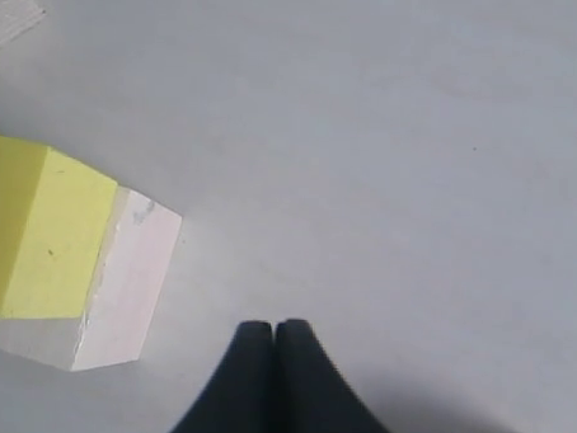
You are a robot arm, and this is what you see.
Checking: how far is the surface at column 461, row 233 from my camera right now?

approx. 32.1 centimetres

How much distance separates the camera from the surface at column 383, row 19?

approx. 34.5 centimetres

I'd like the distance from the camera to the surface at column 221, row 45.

approx. 35.6 centimetres

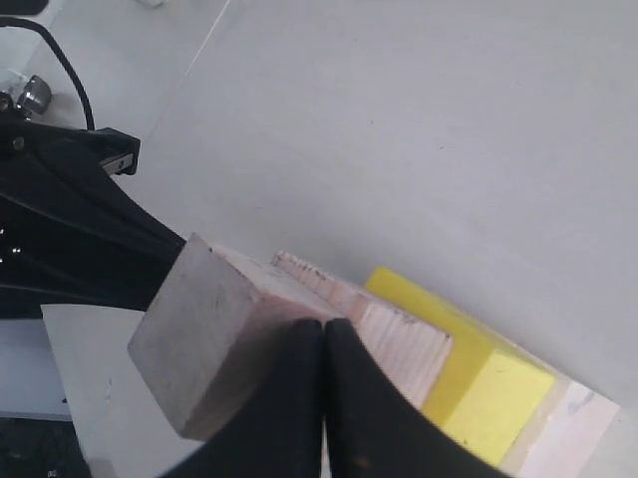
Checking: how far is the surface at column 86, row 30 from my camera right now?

approx. 136.4 centimetres

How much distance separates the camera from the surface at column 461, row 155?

approx. 36.9 centimetres

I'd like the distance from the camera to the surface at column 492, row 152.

approx. 35.2 centimetres

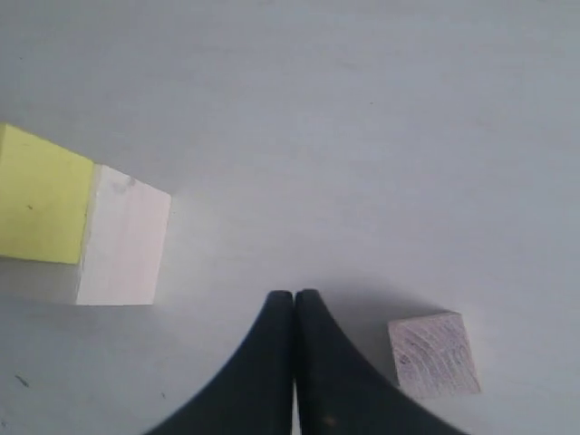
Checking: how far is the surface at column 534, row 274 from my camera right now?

approx. 26.0 centimetres

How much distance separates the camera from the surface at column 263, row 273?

approx. 30.0 centimetres

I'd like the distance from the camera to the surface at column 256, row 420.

approx. 6.3 centimetres

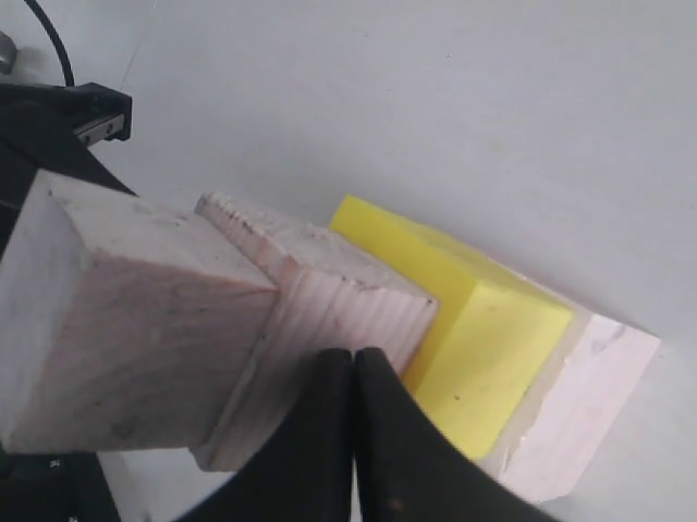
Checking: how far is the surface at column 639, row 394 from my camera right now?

approx. 22.5 centimetres

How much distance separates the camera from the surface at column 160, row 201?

approx. 57.5 centimetres

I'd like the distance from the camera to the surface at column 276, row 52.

approx. 48.7 centimetres

